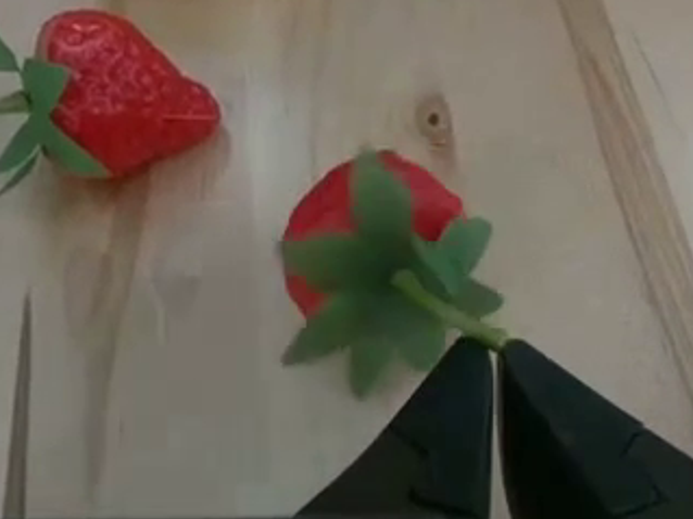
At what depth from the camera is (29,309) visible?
0.143 metres

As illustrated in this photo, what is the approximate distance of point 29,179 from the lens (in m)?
0.157

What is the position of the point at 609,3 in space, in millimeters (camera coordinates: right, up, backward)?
(66, 64, -169)

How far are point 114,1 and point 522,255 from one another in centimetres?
11.6

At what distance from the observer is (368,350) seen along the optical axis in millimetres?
131

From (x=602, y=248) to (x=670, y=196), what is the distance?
21 millimetres

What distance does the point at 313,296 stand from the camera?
0.421 feet

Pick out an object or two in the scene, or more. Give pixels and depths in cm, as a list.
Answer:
- red strawberry (366,231): 11.6 cm

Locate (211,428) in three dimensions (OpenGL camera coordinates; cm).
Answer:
(-2.3, -3.0, -13.0)

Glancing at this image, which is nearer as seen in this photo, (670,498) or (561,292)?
(670,498)

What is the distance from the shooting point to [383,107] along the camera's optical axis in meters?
0.159

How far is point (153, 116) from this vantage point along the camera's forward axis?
14.1cm

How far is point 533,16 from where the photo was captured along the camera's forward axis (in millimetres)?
169

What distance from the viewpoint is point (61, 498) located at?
0.127 metres

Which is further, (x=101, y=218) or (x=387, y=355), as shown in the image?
(x=101, y=218)

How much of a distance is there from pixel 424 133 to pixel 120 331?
0.074m

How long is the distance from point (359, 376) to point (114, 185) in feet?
0.217

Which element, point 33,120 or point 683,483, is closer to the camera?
point 683,483
